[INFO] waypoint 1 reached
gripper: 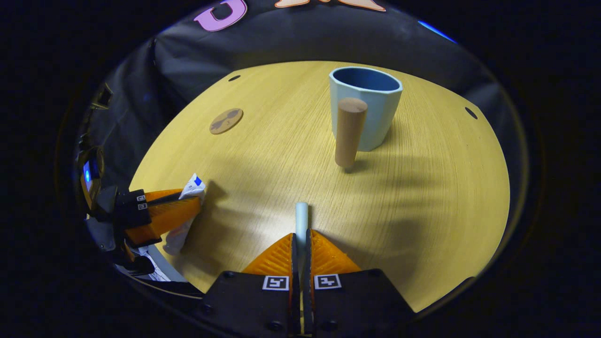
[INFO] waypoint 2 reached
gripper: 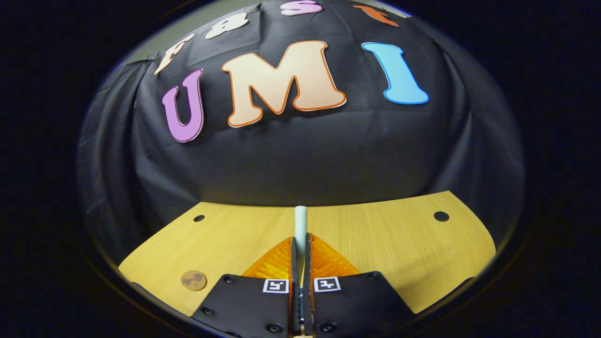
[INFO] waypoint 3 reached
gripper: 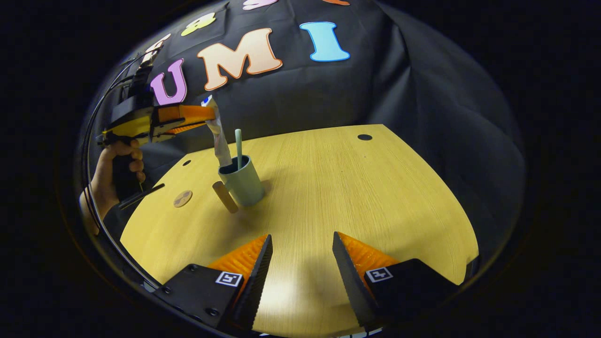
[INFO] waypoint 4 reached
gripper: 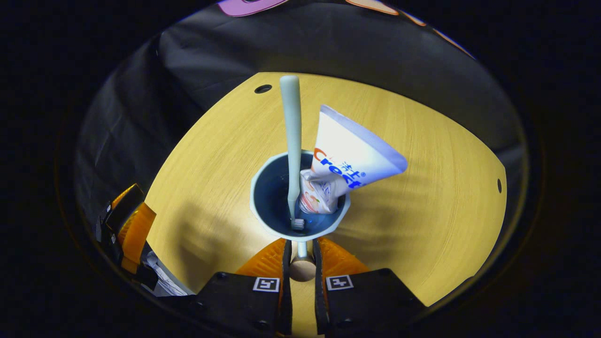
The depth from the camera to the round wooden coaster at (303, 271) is 93 mm.
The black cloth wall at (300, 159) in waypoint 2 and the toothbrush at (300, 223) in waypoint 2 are 318 mm apart.
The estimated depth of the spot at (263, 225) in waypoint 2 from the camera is 421 mm.
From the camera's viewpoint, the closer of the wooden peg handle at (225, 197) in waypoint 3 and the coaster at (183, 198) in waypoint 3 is the wooden peg handle.
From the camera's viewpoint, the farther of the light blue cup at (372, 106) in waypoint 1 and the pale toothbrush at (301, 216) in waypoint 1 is the pale toothbrush.
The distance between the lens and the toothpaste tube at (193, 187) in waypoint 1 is 159 mm.
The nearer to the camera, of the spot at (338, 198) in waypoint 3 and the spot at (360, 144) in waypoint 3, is the spot at (338, 198) in waypoint 3.
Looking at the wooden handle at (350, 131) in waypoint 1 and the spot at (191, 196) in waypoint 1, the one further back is the spot at (191, 196) in waypoint 1.
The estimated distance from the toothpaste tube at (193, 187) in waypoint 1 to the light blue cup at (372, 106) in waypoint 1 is 231 mm.
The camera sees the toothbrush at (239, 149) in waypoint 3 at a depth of 315 mm.
